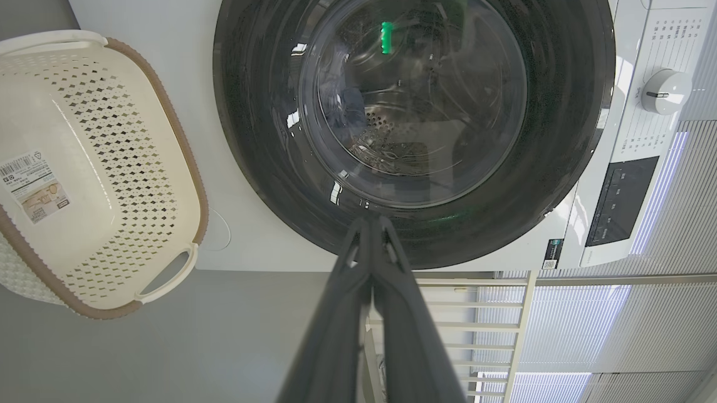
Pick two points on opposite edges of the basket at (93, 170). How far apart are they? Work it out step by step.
True span ≈ 29.1 cm
Edge pixels: (93, 33), (93, 318)
Apparent span = 318 - 33 = 285 px
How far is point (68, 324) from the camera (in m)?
0.384
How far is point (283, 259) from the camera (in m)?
0.548
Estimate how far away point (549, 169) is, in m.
0.371
